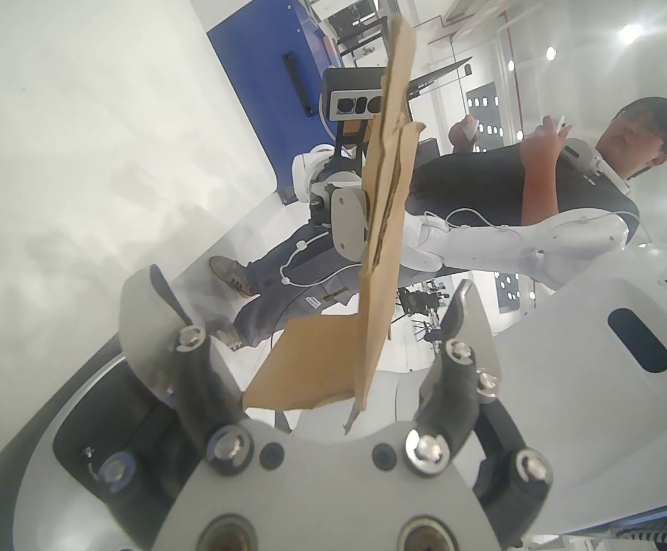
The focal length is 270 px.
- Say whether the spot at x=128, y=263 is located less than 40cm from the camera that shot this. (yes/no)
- Yes
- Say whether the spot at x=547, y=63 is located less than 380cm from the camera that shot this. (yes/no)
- No
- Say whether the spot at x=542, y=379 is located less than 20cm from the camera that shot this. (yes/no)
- No
